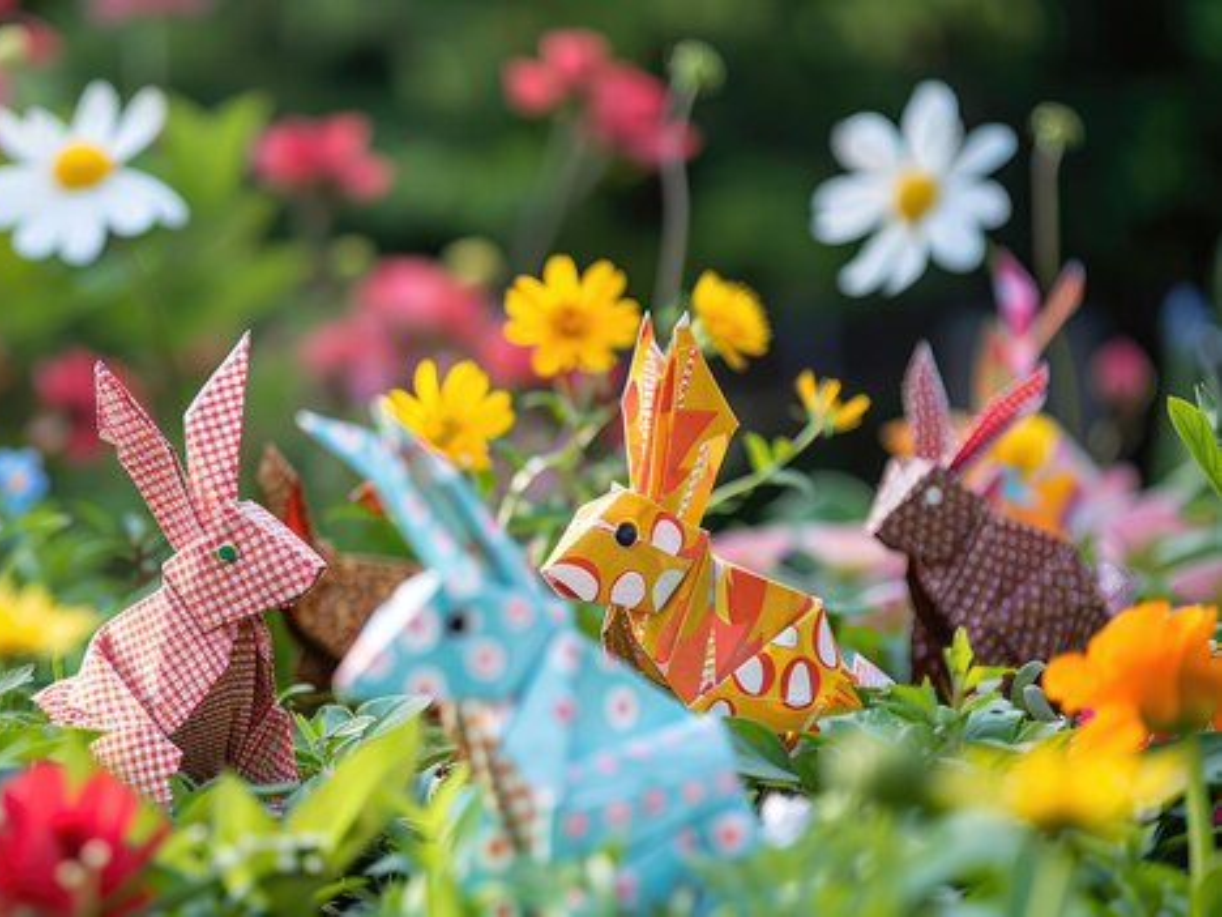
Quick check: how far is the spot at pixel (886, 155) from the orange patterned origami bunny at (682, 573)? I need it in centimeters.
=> 24 centimeters
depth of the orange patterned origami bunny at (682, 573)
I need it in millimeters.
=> 743 millimeters
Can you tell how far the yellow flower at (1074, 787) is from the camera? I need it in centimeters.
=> 57 centimeters
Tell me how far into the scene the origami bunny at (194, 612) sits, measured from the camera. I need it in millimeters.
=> 719 millimeters
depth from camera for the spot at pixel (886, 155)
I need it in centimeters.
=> 94 centimeters
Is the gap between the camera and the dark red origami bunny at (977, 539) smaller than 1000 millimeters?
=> yes
